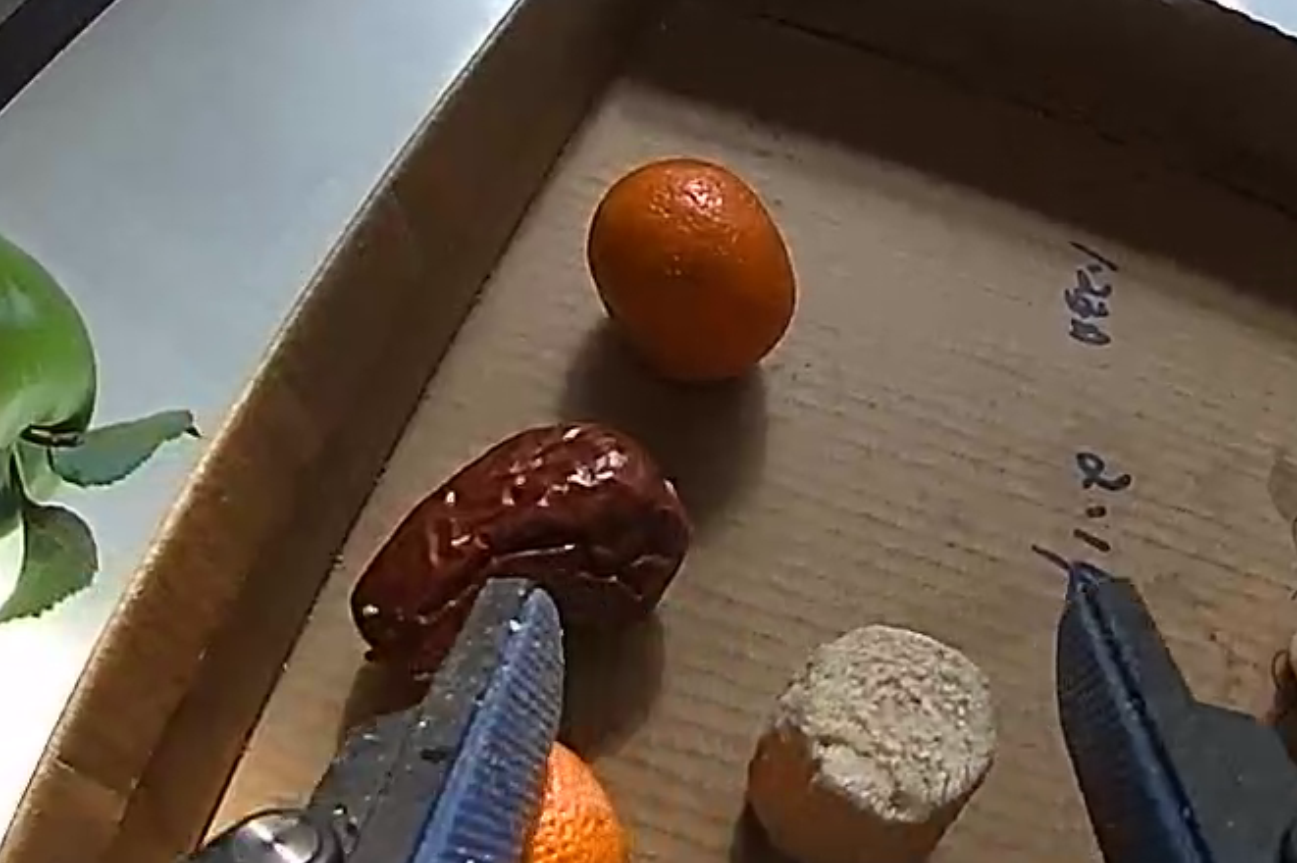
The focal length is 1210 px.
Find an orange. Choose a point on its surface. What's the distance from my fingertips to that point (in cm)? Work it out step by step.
Where the fingertips would meet: pixel (809, 604), depth ≈ 13.1 cm
Orange: pixel (691, 265), depth ≈ 16.7 cm
Ahead = object depth − fingertip depth = 16.7 − 13.1 = 3.6 cm
Right of the fingertips ≈ -1.6 cm
Down from the fingertips ≈ -3.8 cm
Distance = √(ahead² + right² + down²) = √(3.6² + (-1.6)² + (-3.8)²) = 5.5 cm
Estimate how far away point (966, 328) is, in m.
0.203
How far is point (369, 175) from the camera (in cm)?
19.9
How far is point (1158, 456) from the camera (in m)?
0.195
